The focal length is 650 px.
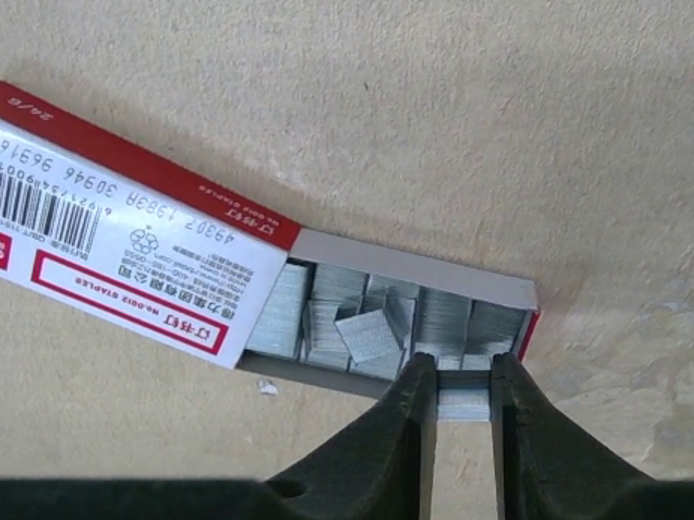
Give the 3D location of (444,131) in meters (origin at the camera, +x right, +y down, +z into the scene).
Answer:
(0.021, -0.028, 0.140)

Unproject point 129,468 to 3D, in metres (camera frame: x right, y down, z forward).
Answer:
(-0.065, 0.064, 0.210)

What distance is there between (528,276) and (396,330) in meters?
0.034

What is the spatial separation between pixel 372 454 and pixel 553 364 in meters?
0.094

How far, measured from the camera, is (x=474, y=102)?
0.136 meters

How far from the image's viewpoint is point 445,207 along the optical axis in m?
0.149

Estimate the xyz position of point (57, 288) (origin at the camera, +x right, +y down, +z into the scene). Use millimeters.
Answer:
(-63, 7, 159)

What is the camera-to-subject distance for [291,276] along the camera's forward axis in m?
0.149

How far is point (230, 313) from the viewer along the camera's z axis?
0.509 ft

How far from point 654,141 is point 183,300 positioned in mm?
110

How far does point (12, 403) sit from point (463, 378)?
0.434ft

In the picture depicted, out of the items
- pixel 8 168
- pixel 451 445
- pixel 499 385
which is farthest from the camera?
pixel 451 445

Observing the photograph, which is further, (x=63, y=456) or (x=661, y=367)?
(x=63, y=456)

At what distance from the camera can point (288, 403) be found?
187 mm

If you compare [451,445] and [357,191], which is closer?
[357,191]

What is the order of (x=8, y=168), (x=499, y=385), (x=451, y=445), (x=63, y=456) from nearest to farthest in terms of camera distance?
1. (x=499, y=385)
2. (x=8, y=168)
3. (x=451, y=445)
4. (x=63, y=456)

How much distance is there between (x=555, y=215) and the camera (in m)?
0.145

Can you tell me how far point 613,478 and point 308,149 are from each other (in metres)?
0.099

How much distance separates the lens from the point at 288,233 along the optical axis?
15.1 centimetres

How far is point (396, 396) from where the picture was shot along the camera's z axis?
113 mm

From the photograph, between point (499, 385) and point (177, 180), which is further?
point (177, 180)

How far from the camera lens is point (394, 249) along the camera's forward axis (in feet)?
0.512

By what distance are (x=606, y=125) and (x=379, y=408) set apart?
77 millimetres
